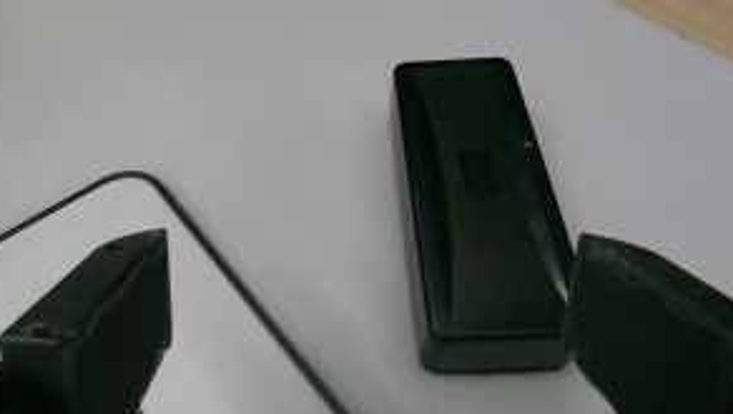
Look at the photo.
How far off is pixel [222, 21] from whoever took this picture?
0.297 m
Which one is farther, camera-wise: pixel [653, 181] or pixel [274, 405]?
Pixel [653, 181]
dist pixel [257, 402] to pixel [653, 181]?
0.176 m
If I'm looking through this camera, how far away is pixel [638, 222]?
0.218 m
